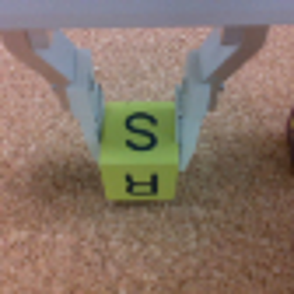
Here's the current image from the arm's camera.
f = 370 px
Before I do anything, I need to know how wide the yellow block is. About 3.4 centimetres across.
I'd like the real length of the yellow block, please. Maybe 4.8 centimetres.
